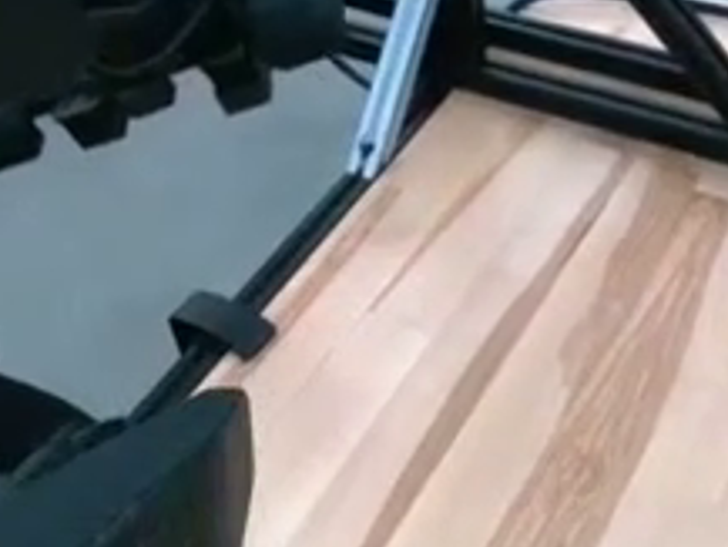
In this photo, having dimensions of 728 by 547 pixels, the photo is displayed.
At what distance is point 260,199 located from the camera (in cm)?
198.9

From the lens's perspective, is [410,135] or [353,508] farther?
[410,135]

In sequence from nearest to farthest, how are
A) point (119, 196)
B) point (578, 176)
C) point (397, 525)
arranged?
point (397, 525) → point (578, 176) → point (119, 196)

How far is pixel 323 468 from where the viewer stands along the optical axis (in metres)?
0.56

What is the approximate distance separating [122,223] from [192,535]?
1.94m

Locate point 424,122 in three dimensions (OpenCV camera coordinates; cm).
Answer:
(4.3, -10.4, 74.9)

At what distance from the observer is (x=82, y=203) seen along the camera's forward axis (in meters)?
2.04

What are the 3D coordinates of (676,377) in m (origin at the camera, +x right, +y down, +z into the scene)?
(0.168, 0.056, 0.572)

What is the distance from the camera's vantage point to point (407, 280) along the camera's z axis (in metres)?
0.65

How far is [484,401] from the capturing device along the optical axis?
22.75 inches

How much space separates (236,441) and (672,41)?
0.60 metres

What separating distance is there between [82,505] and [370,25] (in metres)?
0.77

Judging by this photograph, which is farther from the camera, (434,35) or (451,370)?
(434,35)

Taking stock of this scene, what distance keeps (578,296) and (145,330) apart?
1.27 meters

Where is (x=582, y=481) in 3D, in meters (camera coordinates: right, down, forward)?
(0.109, 0.103, 0.535)

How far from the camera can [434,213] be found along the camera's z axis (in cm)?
68.2

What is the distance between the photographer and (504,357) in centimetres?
59.6

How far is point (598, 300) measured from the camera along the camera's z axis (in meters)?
0.62

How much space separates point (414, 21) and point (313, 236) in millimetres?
155

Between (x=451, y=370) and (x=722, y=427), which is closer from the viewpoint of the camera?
(x=722, y=427)

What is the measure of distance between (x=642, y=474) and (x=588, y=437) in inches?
1.36

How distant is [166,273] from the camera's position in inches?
74.19

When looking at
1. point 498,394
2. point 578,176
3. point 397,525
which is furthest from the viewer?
point 578,176
